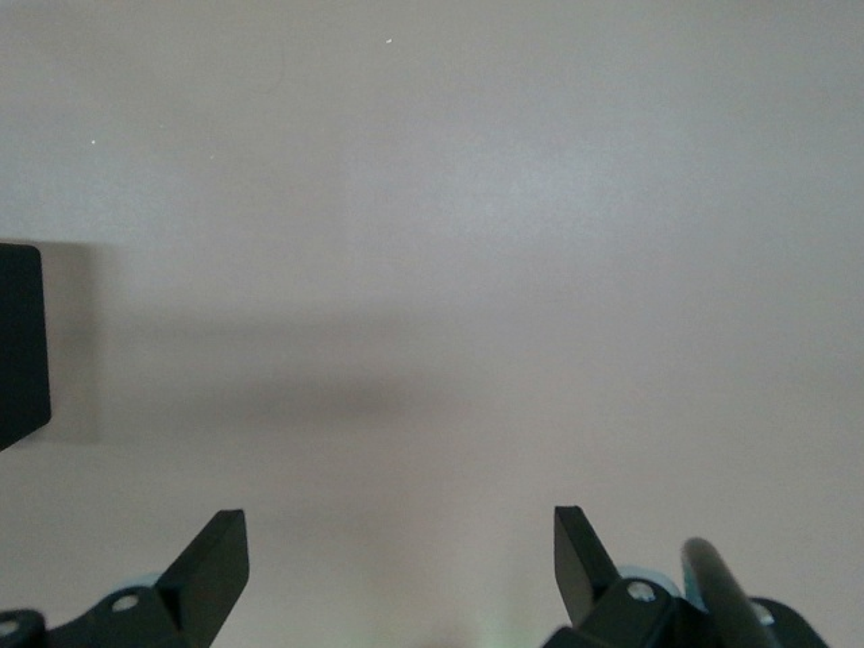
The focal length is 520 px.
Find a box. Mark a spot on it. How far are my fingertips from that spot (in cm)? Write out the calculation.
Where the fingertips would meet: pixel (401, 516), depth ≈ 16.4 cm
Box: pixel (22, 344), depth ≈ 58.2 cm
Forward = object depth - fingertip depth = 58.2 - 16.4 = 41.8 cm
Right of the fingertips ≈ -45.4 cm
Down from the fingertips ≈ -3.9 cm
Distance = √(forward² + right² + down²) = √(41.8² + (-45.4)² + (-3.9)²) = 61.8 cm
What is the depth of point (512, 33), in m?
0.57
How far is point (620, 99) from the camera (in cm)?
58.1
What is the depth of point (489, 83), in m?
0.58
